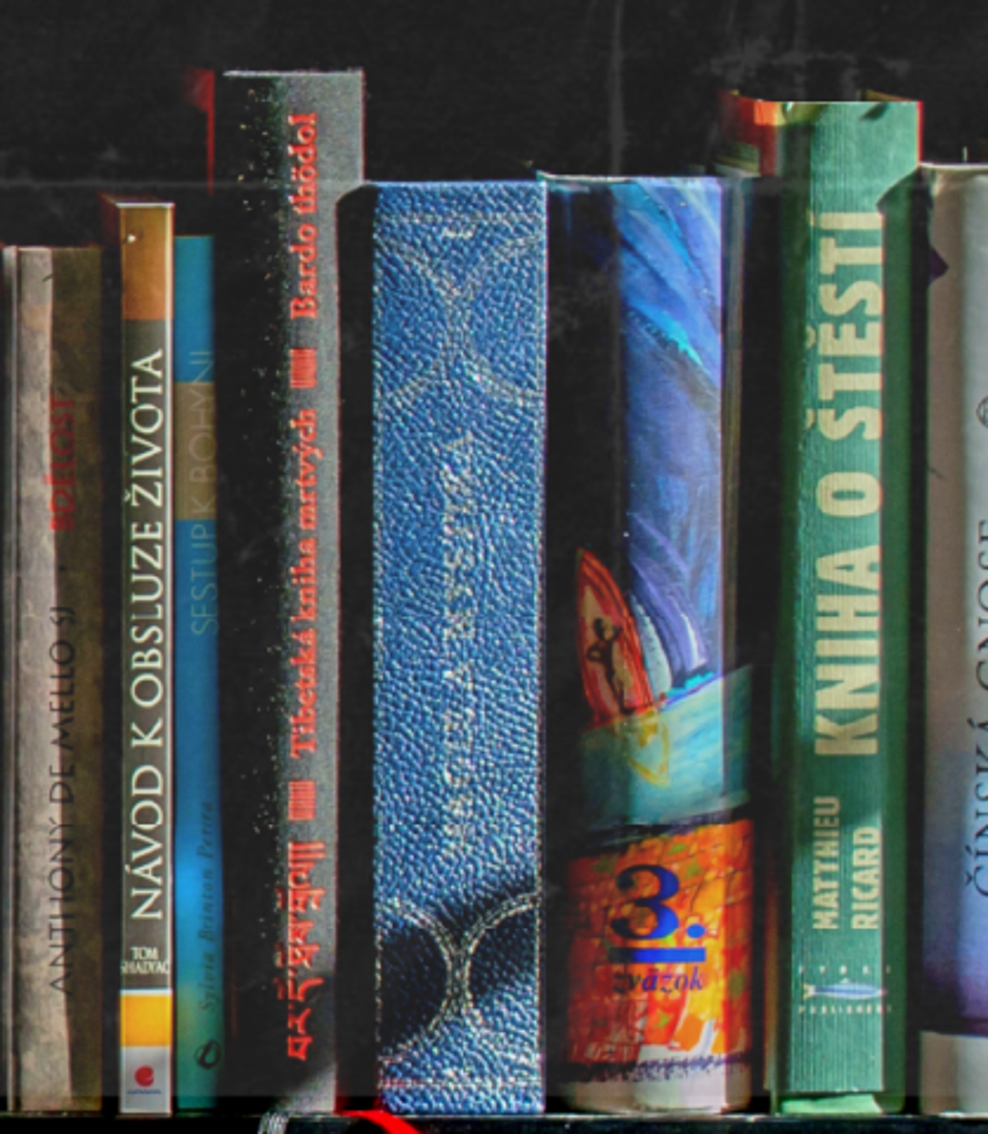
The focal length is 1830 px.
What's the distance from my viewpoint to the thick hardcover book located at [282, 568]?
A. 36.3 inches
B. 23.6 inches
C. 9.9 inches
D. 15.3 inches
D
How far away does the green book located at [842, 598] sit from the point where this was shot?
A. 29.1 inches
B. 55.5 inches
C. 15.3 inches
C
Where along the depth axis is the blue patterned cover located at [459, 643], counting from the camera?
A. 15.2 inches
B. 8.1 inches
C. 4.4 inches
A
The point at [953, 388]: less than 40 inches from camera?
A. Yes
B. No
A
